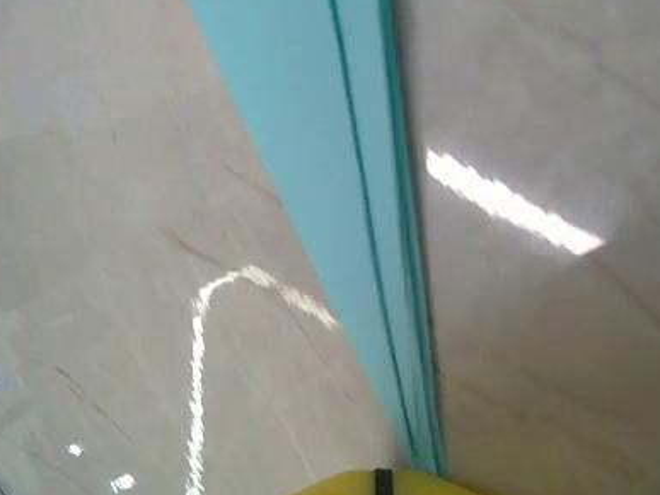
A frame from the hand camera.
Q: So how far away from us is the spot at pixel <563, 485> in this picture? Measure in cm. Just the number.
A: 7.4
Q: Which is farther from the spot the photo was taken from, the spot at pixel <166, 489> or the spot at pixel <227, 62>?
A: spot at pixel <166, 489>
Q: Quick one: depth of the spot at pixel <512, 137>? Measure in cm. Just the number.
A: 6.5
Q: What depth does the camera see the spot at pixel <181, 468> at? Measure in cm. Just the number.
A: 14.1
